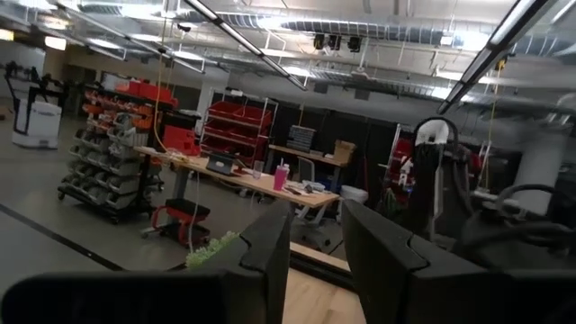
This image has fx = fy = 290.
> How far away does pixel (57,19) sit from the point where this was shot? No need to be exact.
Pixel (57,19) sits about 484 cm away.
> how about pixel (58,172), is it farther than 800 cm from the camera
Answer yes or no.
No
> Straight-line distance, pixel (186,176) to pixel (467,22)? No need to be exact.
roughly 325 cm
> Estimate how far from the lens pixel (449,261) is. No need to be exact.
6 cm, roughly.
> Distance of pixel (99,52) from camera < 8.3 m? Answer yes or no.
Yes
